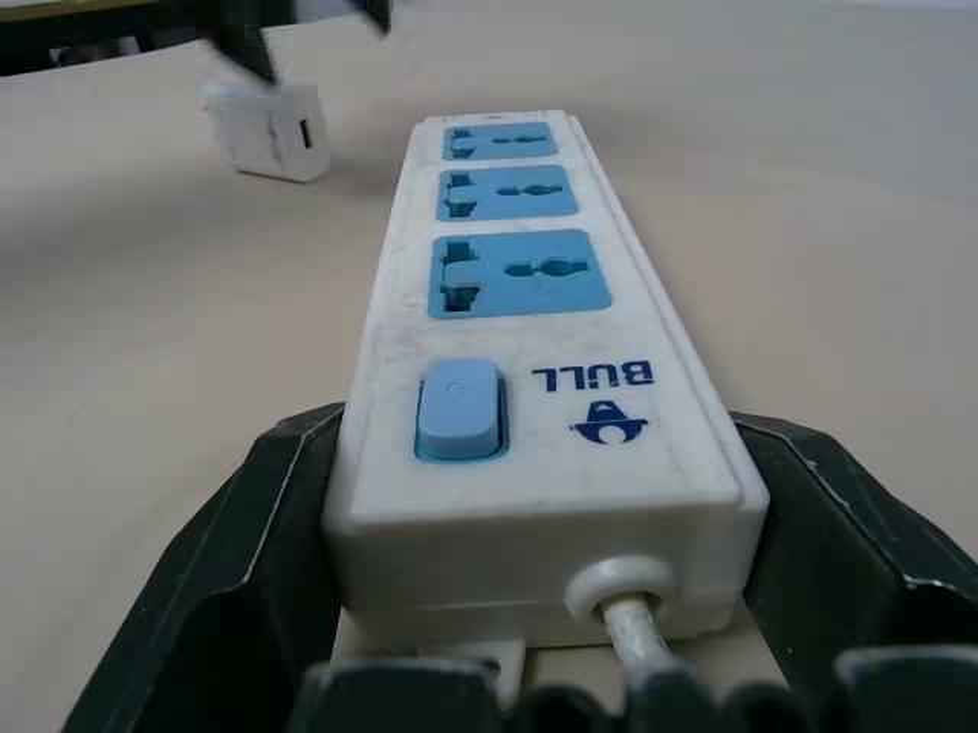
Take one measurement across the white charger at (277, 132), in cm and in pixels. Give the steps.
Actual size ≈ 5.0 cm
Opposite edges: (215, 131), (326, 134)
Apparent size = √((326 − 215)² + (134 − 131)²) = 111 px
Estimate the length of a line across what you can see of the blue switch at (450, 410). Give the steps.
Actual size ≈ 1.1 cm
Opposite edges: (419, 410), (500, 410)
Apparent size = 500 − 419 = 81 px
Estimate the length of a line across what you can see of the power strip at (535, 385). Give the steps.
Actual size ≈ 5.7 cm
Opposite edges: (338, 450), (687, 337)
Apparent size = √((687 − 338)² + (450 − 337)²) = 367 px
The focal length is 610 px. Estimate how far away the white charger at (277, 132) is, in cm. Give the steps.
Depth = focal length × actual size ÷ apparent size = 610 × 5.0 ÷ 111 = 27.5 cm
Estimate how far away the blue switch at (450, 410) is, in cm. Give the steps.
Depth = focal length × actual size ÷ apparent size = 610 × 1.1 ÷ 81 = 8.3 cm
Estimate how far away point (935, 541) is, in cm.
6.1
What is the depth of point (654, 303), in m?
0.106
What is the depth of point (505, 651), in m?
0.085
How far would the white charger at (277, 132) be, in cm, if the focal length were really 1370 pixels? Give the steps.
Depth = focal length × actual size ÷ apparent size = 1370 × 5.0 ÷ 111 = 61.7 cm
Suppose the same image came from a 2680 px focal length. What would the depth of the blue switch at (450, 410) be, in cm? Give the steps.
Depth = focal length × actual size ÷ apparent size = 2680 × 1.1 ÷ 81 = 36.4 cm
